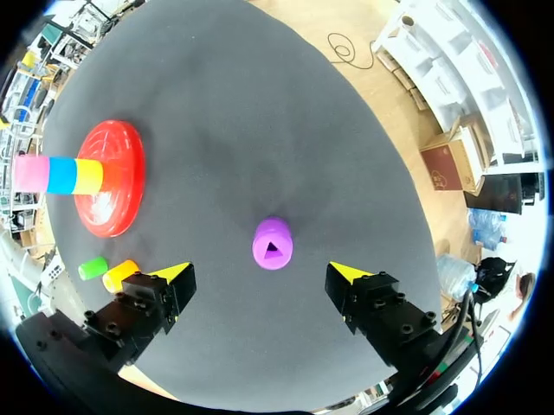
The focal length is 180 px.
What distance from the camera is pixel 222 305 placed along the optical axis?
0.20 meters

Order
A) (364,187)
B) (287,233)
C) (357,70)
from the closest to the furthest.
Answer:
1. (287,233)
2. (364,187)
3. (357,70)

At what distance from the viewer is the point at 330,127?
17.9 centimetres

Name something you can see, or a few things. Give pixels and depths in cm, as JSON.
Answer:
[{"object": "purple cylinder", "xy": [273, 243], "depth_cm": 13.6}]

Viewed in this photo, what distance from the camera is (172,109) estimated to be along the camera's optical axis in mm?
187

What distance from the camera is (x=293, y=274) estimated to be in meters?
0.19

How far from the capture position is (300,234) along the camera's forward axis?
0.614ft

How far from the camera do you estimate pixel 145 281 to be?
0.207 feet

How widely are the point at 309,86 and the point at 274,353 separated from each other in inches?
14.02

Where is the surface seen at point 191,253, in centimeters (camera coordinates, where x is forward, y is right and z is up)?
(19.5, -8.8, -6.0)

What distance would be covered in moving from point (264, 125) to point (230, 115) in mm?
40

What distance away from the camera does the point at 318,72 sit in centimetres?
17.4

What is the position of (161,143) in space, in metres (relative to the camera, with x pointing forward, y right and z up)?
(0.190, -0.130, 0.072)

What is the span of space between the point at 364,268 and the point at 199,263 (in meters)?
0.20

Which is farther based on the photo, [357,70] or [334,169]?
[357,70]

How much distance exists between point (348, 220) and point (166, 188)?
0.21 meters

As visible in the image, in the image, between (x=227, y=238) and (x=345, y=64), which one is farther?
(x=345, y=64)

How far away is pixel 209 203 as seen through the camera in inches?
7.52
